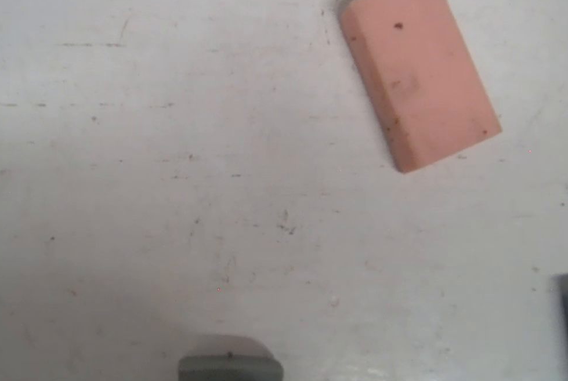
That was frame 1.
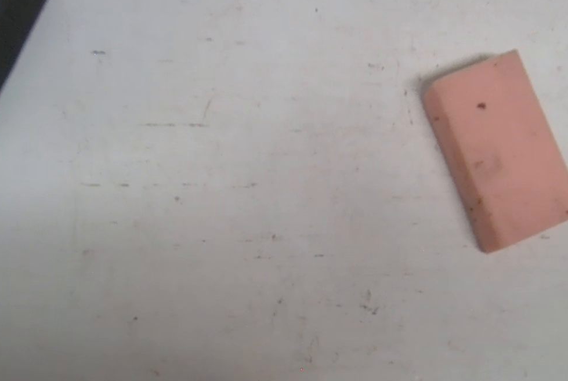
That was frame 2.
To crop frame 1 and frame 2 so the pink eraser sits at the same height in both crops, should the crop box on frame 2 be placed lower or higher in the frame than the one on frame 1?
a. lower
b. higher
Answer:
a
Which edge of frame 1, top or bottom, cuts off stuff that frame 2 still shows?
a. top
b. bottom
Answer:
a
